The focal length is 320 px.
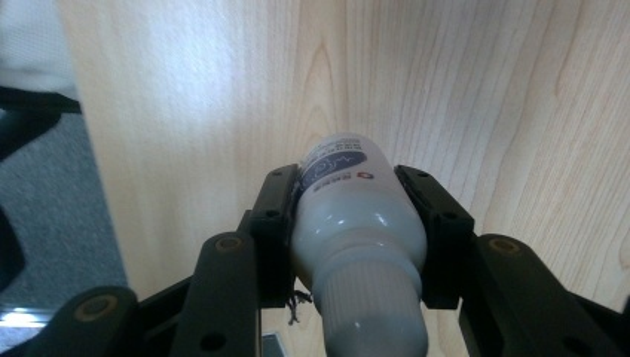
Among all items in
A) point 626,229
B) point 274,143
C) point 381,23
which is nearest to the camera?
point 381,23

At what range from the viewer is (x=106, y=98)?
0.558 feet

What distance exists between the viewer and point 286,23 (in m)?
0.157

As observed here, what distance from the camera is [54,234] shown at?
875mm

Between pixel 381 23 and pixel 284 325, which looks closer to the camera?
pixel 381 23

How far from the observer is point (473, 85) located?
0.564ft

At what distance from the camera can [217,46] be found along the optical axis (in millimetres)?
161

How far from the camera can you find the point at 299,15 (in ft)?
0.511

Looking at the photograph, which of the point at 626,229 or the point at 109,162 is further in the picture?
the point at 626,229

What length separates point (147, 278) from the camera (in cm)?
22.3

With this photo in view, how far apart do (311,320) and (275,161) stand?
0.435 ft

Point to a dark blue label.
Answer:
(338, 171)

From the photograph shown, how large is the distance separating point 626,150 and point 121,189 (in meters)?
0.301

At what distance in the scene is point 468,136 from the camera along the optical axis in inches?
7.24

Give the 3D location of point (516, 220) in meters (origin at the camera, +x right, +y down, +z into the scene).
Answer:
(0.132, 0.028, 0.210)

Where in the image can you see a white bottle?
[355, 223]

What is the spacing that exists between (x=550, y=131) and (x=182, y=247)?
0.236 metres

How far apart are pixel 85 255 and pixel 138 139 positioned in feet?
3.085

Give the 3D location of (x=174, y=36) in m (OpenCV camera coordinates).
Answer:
(-0.069, -0.070, 0.158)
